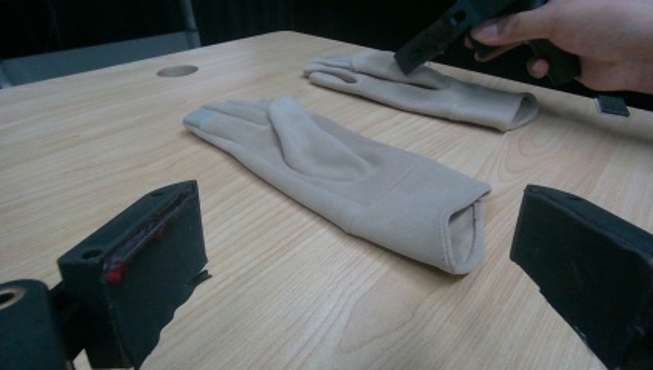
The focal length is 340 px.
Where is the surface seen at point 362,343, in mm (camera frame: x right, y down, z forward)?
(15, 64, 135)

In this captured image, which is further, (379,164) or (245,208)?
(379,164)

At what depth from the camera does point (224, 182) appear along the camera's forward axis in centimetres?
22.6

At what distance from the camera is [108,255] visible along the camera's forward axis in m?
0.060

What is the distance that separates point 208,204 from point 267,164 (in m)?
0.052

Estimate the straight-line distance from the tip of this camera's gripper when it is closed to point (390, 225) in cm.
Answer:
7.5

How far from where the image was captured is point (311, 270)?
0.541 ft

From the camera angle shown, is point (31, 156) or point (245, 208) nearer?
point (245, 208)

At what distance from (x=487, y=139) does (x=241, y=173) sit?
19.7 centimetres

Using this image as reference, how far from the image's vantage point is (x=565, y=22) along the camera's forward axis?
0.238m

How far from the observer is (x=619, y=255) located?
63 millimetres

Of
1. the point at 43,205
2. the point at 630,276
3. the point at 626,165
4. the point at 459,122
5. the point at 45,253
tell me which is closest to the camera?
the point at 630,276

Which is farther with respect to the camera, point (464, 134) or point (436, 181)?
point (464, 134)

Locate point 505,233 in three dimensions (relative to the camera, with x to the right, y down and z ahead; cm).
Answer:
(9.9, 2.7, 18.5)

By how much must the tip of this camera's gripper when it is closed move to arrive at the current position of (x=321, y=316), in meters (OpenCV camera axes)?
(-0.012, 0.049, 0.031)

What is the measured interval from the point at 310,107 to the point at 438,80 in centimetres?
13.2

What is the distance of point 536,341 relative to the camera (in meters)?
0.135

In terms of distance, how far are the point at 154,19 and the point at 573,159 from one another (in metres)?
1.214

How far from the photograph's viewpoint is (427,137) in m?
0.274

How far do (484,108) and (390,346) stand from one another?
0.234 meters

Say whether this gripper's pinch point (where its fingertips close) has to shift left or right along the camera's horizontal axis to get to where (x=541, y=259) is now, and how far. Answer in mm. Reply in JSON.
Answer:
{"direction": "right", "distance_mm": 45}

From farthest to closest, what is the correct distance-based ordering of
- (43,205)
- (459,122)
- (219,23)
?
(219,23)
(459,122)
(43,205)

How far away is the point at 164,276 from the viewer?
7.4cm

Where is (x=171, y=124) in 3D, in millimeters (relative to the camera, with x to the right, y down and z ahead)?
(-139, -55, 299)

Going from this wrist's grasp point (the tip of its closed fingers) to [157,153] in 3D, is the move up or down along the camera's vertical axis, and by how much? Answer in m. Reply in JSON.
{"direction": "up", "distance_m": 0.032}

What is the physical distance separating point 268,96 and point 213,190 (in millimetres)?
163

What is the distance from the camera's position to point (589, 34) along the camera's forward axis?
235 mm
